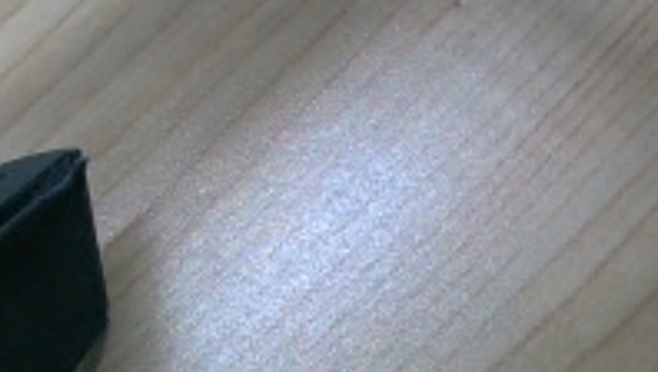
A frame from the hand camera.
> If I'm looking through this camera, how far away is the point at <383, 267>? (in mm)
around 134 mm
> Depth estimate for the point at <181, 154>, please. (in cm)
around 14.7 cm
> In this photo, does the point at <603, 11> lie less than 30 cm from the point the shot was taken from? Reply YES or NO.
YES
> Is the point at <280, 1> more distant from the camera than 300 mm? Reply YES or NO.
NO
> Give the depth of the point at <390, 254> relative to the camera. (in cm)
around 13.5 cm
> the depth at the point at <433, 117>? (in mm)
around 145 mm
